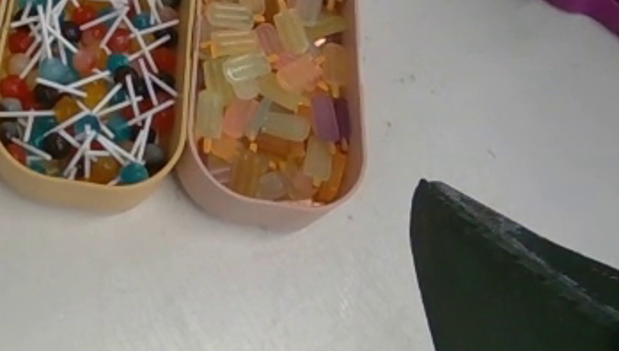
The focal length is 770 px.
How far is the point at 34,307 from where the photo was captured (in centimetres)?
37.7

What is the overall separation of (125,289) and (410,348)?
16.3cm

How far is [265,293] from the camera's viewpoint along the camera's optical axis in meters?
0.427

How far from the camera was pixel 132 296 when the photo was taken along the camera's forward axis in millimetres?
399

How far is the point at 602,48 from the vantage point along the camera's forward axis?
0.600 metres

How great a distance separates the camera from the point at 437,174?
500 mm

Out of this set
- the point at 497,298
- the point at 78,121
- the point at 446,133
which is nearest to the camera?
the point at 497,298

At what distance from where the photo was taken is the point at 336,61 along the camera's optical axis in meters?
0.465

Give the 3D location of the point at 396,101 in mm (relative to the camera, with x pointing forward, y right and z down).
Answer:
(511, 54, -49)

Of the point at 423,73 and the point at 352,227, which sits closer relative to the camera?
the point at 352,227

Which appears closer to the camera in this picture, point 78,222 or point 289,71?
point 78,222

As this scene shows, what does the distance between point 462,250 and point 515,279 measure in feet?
0.065

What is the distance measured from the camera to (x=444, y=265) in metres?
0.136

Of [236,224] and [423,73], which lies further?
[423,73]

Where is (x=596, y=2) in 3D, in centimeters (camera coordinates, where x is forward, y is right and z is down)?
(58.9, 20.8, -12.8)

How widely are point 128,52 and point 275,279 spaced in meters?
0.152

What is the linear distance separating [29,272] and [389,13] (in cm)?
29.8

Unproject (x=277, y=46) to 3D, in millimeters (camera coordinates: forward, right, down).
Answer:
(452, -20, -76)

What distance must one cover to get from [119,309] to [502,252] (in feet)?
1.026

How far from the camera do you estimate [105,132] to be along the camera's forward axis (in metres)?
0.399

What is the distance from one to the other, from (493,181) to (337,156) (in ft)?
0.406

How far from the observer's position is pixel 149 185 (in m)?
0.385

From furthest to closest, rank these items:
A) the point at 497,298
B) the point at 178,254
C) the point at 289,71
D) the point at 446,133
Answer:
the point at 446,133 > the point at 289,71 > the point at 178,254 > the point at 497,298
